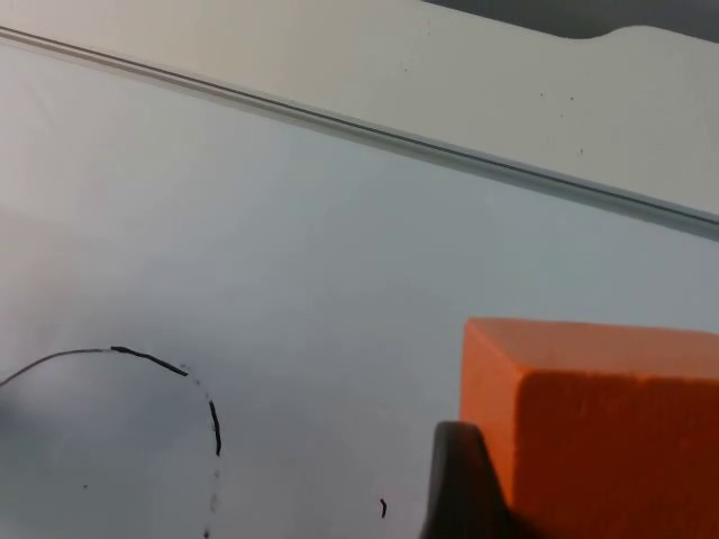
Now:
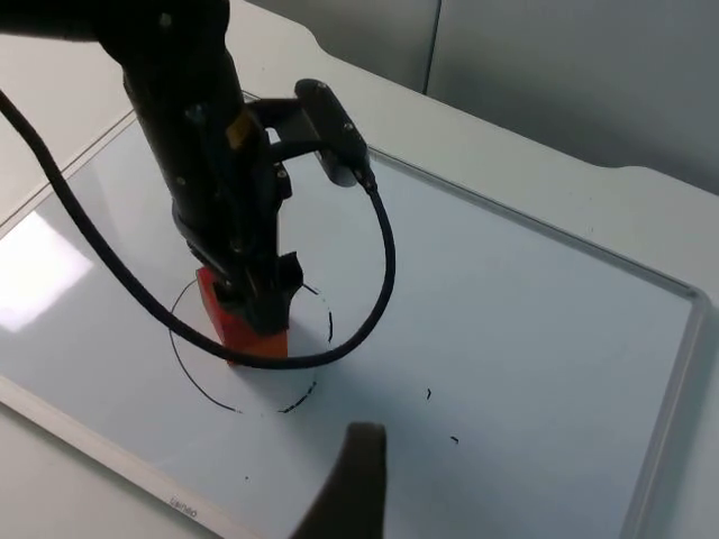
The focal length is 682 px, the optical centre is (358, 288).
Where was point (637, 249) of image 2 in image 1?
[651, 172]
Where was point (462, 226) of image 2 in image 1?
[388, 196]
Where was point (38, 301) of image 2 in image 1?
out of view
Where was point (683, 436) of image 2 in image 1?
out of view
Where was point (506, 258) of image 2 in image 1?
[461, 238]
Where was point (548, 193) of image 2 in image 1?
[508, 104]
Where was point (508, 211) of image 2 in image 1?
[453, 153]
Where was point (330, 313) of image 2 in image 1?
[213, 401]
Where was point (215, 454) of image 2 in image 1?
out of view
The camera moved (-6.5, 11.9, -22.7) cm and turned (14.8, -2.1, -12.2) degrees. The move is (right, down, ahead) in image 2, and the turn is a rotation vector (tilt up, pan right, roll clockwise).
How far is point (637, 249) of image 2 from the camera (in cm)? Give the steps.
Same point in image 1: (651, 172)
Lens distortion: small
With the camera's turn undone = (651, 172) rotated by (-14.8, 2.1, 12.2) degrees = (681, 416)
Shift in y = 416 − 249 = 167 px
Pixels from centre = 416 − 288 = 128 px
Depth = (focal length × move down − pixels from centre × move ahead) / shift = (682 × 11.9 − 128 × (-22.7)) / 167 = (8115.8 − (-2905.6)) / 167 = 11021.4 / 167 = 66.0 cm
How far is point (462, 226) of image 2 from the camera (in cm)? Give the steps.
Same point in image 1: (388, 196)
Lens distortion: small
With the camera's turn undone = (388, 196) rotated by (-14.8, 2.1, 12.2) degrees = (413, 383)
Shift in y = 383 − 226 = 157 px
Pixels from centre = 383 − 288 = 95 px
Depth = (focal length × move down − pixels from centre × move ahead) / shift = (682 × 11.9 − 95 × (-22.7)) / 157 = (8115.8 − (-2156.5)) / 157 = 10272.3 / 157 = 65.4 cm
